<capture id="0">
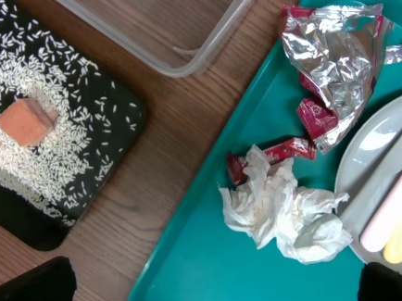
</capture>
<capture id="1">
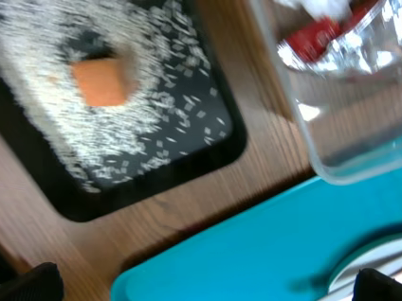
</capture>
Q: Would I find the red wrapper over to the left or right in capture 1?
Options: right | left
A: right
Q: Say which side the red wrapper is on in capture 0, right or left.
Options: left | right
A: right
